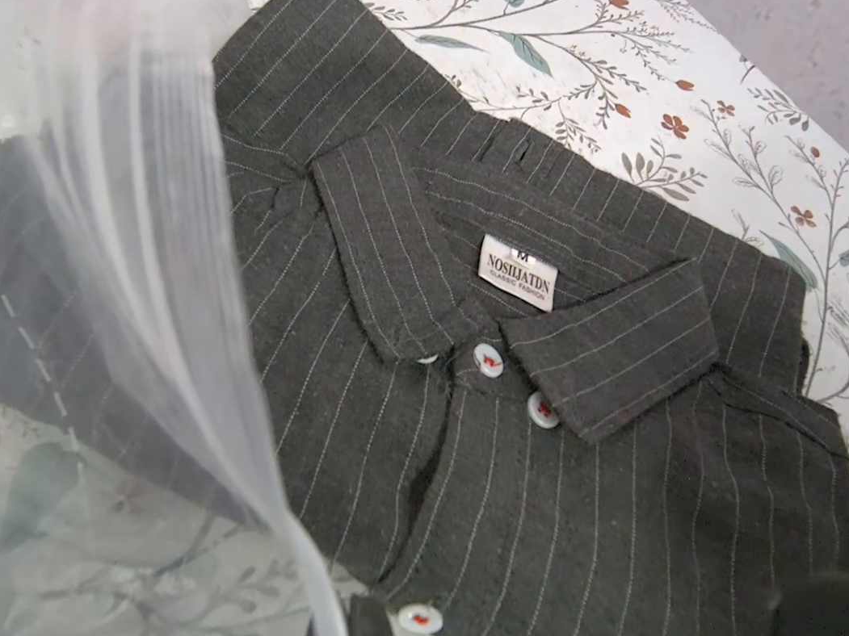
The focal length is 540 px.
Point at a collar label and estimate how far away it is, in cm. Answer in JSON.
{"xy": [520, 274], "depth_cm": 20.8}
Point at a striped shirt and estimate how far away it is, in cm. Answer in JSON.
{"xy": [573, 475], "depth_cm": 17.0}
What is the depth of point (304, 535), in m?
0.150
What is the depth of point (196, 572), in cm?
15.7
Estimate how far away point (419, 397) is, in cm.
17.1
